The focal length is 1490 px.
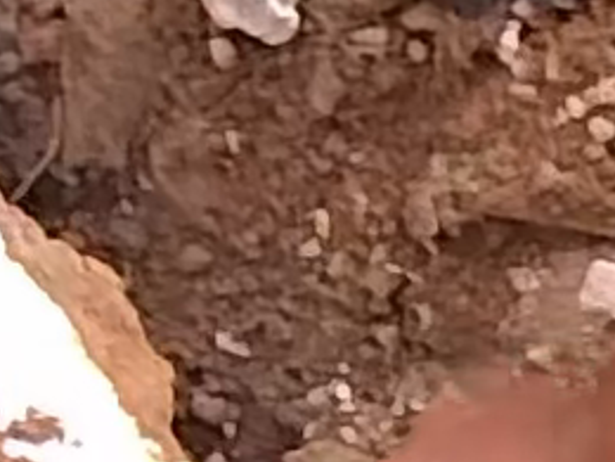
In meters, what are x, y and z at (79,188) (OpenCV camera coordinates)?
(-0.103, -0.019, 0.669)

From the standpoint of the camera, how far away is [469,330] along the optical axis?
591mm

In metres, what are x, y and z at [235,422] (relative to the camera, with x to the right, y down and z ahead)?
(-0.031, 0.083, 0.648)

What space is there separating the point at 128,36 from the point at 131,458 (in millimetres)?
193

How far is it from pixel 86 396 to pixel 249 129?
0.14 meters

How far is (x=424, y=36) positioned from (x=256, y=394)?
0.17 m

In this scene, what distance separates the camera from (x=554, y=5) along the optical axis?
560mm

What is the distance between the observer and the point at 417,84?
23.53 inches

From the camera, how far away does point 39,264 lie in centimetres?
55.0

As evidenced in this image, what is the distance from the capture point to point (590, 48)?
0.55 metres

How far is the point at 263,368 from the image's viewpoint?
2.102 feet

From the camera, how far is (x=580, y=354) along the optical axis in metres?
0.57

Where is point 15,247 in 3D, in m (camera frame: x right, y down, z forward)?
(-0.108, 0.006, 0.548)

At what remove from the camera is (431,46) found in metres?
0.59

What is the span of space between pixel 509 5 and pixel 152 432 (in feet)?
0.67

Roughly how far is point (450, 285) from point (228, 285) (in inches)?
4.03

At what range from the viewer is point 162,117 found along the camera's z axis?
63.3cm

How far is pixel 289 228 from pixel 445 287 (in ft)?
0.24
